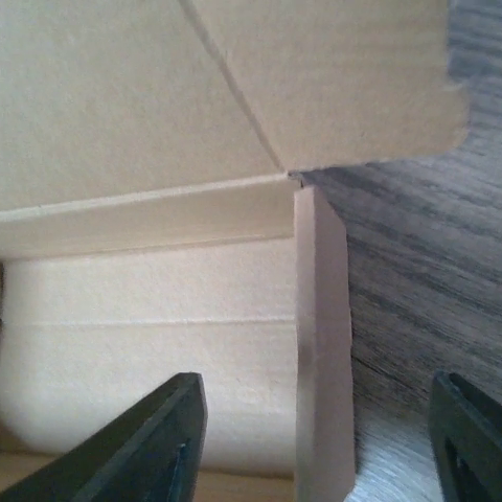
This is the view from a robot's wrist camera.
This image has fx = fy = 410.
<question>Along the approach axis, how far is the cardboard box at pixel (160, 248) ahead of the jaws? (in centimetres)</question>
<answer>8.9 cm</answer>
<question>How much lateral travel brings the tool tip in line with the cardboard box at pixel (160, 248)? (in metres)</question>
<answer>0.068 m left</answer>
